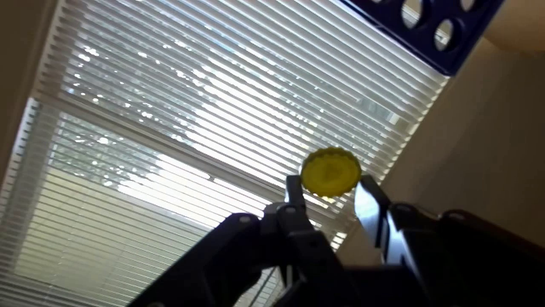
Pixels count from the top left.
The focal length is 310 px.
Do you know how wide the yellow disc is in cm?
Maybe 3.1 cm.

